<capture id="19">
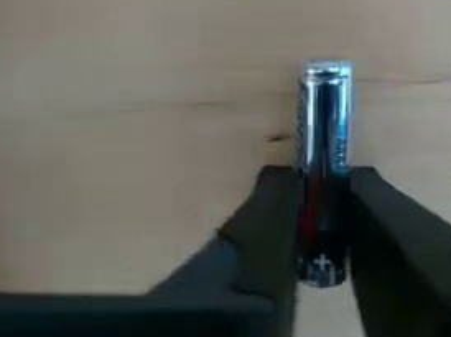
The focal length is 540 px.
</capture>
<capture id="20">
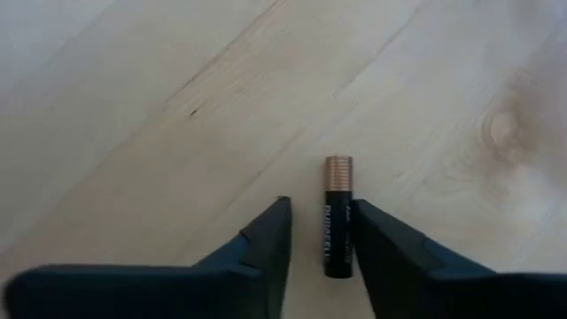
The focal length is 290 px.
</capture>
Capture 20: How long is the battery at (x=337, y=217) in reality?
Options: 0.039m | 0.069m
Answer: 0.039m
